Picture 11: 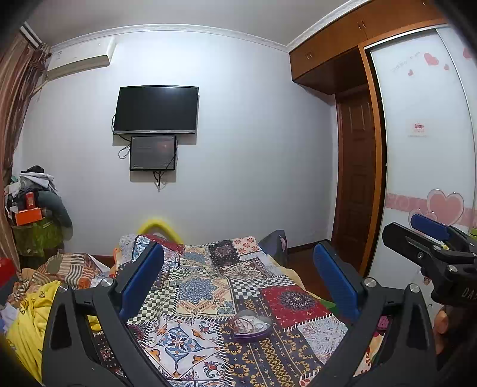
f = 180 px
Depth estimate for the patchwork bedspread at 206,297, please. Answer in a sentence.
The image puts the patchwork bedspread at 206,297 at a depth of 0.47 metres.
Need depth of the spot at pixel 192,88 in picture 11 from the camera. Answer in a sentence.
The spot at pixel 192,88 in picture 11 appears at a camera distance of 1.38 metres.
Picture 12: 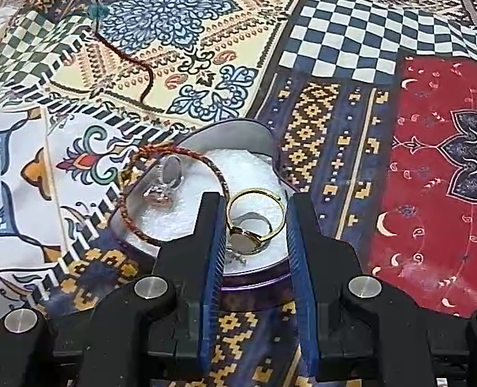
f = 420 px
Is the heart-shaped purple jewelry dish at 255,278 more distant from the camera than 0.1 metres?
yep
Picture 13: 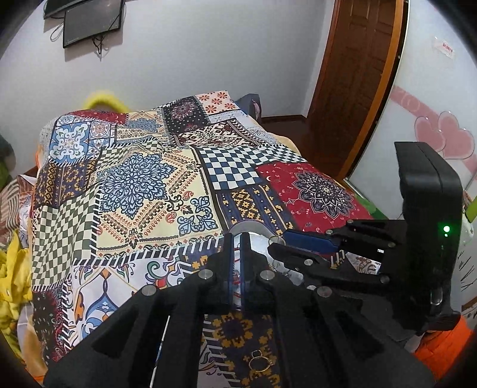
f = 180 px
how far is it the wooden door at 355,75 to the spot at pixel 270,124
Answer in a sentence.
The wooden door at 355,75 and the spot at pixel 270,124 sit about 1.06 metres from each other.
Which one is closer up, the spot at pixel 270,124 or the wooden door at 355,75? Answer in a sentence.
Checking the spot at pixel 270,124 against the wooden door at 355,75, the one with less depth is the wooden door at 355,75.
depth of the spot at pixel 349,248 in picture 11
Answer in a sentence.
In camera coordinates, the spot at pixel 349,248 in picture 11 has a depth of 1.84 metres.
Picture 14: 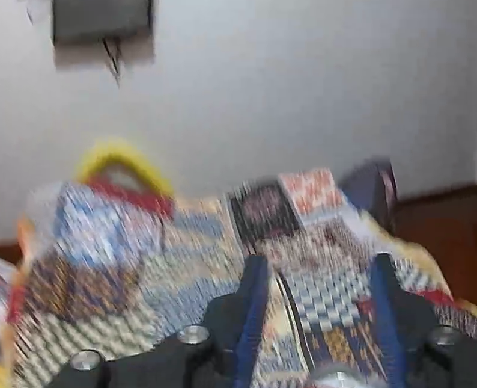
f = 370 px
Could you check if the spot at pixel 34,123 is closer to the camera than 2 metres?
yep
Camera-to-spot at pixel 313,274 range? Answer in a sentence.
Relative to the camera, the spot at pixel 313,274 sits at a depth of 0.55 metres.
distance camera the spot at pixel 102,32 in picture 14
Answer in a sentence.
From where the picture was taken, the spot at pixel 102,32 in picture 14 is about 1.20 metres away.
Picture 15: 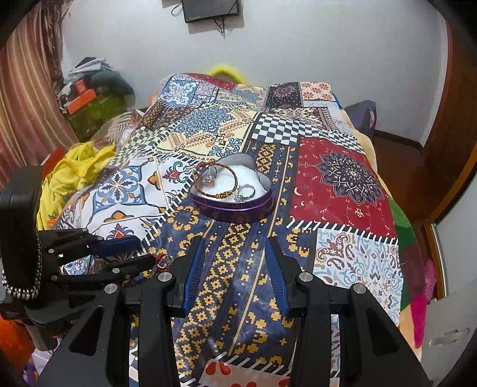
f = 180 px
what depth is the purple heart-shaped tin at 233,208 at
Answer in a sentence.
From the lens, the purple heart-shaped tin at 233,208 is about 0.20 metres away.
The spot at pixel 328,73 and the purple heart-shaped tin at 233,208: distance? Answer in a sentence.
Between the spot at pixel 328,73 and the purple heart-shaped tin at 233,208, the distance is 1.43 metres.
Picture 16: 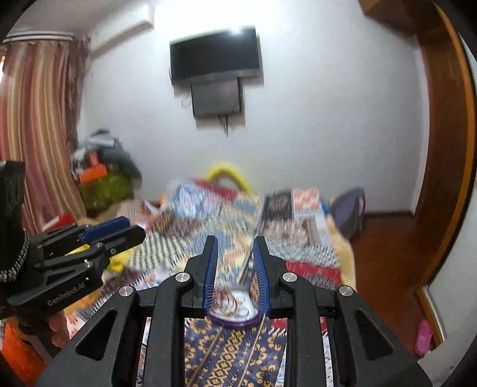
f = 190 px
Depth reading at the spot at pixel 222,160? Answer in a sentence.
Measured from the camera, the spot at pixel 222,160 is 1.55 metres away.
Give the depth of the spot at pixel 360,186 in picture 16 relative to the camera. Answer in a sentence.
Looking through the camera, the spot at pixel 360,186 in picture 16 is about 1.44 metres away.
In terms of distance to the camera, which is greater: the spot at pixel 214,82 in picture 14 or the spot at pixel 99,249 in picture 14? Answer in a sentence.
Of the spot at pixel 214,82 in picture 14 and the spot at pixel 99,249 in picture 14, the more remote from the camera is the spot at pixel 214,82 in picture 14.
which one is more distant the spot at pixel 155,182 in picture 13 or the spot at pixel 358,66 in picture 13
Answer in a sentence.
Between the spot at pixel 358,66 in picture 13 and the spot at pixel 155,182 in picture 13, the one that lies farther from the camera is the spot at pixel 358,66 in picture 13.
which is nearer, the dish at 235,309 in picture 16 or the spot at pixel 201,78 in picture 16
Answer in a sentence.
Of the dish at 235,309 in picture 16 and the spot at pixel 201,78 in picture 16, nearest the camera position is the dish at 235,309 in picture 16.
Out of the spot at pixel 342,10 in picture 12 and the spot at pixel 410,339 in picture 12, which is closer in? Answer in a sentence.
Between the spot at pixel 342,10 in picture 12 and the spot at pixel 410,339 in picture 12, the one more in the foreground is the spot at pixel 410,339 in picture 12.
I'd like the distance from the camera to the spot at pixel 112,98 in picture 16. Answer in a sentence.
Seen from the camera, the spot at pixel 112,98 in picture 16 lies at a depth of 1.43 metres.
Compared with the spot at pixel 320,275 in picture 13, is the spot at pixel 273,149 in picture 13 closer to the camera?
nope
